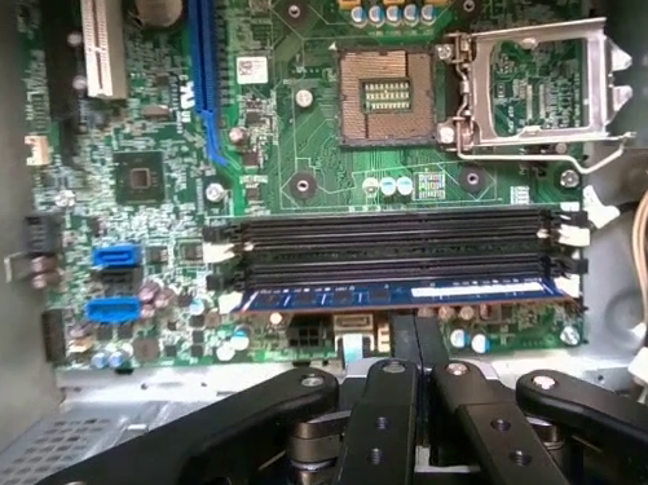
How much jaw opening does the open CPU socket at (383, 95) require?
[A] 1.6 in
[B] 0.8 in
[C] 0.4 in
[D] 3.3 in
A

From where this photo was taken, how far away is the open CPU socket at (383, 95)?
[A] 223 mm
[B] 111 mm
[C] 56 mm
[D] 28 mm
A

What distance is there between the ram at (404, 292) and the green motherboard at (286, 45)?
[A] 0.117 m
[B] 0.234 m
A

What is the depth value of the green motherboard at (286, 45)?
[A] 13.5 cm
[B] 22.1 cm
B

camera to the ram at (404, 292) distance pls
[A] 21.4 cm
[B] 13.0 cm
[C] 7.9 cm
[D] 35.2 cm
A

